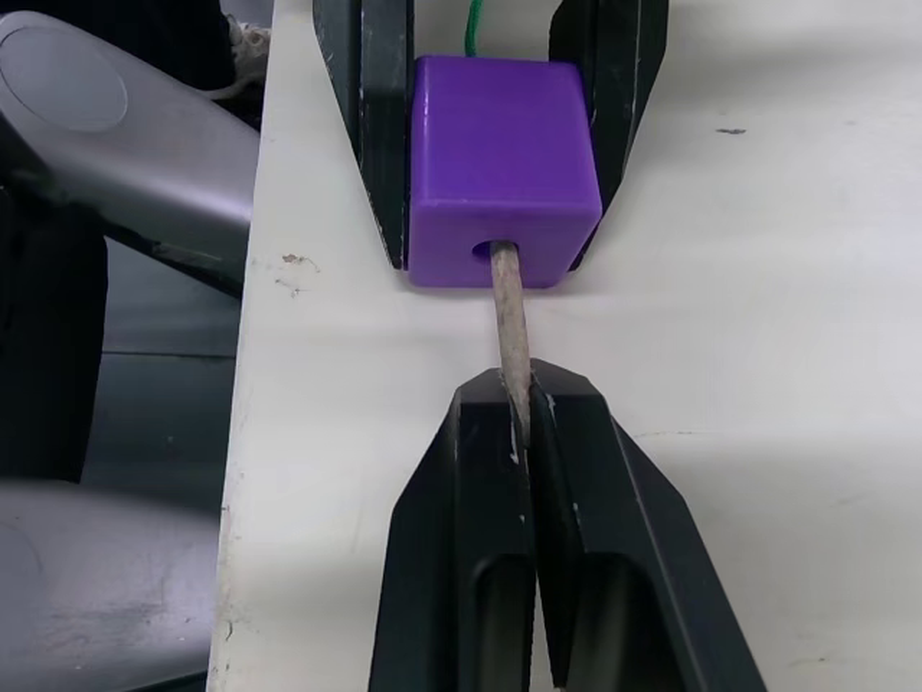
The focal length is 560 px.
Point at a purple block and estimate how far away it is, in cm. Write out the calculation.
Location: (504, 166)
Edges: (410, 170), (596, 175)
Size in pixels = √((596 - 410)² + (175 - 170)²) = 186 px
Physical size ≈ 3.0 cm
Depth = focal length · physical size / size in pixels = 560 · 3.0 / 186 = 9.0 cm
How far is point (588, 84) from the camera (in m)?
0.10
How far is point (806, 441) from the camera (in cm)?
9.7
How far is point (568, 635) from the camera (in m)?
0.06
